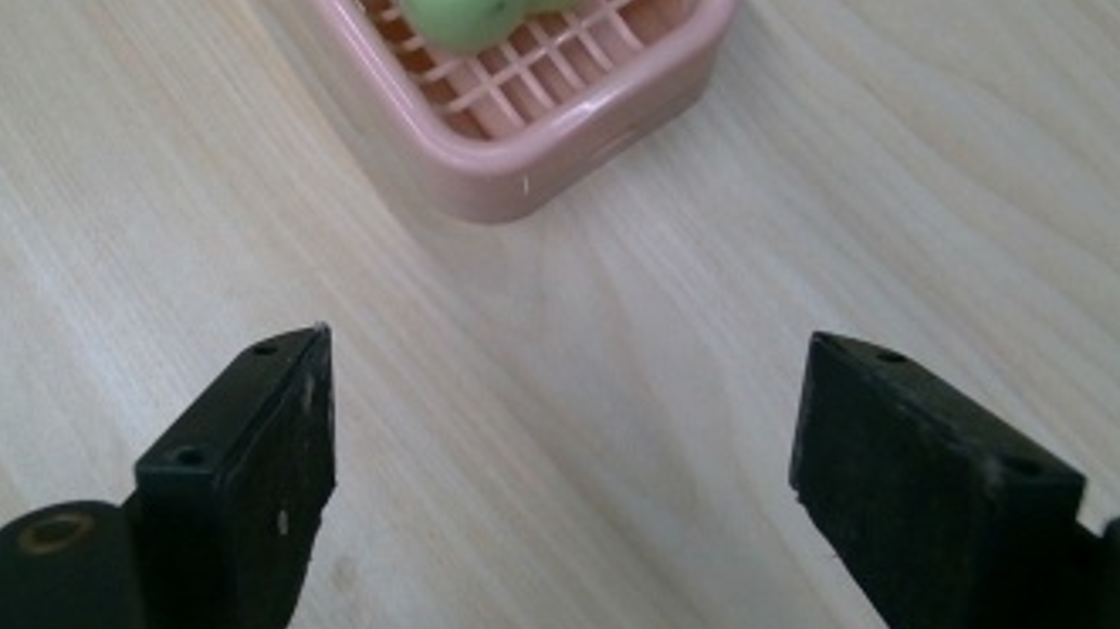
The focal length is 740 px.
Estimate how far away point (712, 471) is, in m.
0.181
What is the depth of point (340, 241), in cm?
19.1
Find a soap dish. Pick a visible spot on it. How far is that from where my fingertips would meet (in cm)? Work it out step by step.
Where the fingertips would meet: at (551, 363), depth ≈ 11.2 cm
Soap dish: at (455, 109), depth ≈ 17.7 cm
Ahead = object depth - fingertip depth = 17.7 - 11.2 = 6.5 cm
Right of the fingertips ≈ -1.8 cm
Down from the fingertips ≈ -5.7 cm
Straight-line distance = √(ahead² + right² + down²) = √(6.5² + (-1.8)² + (-5.7)²) = 8.8 cm
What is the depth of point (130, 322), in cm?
19.0
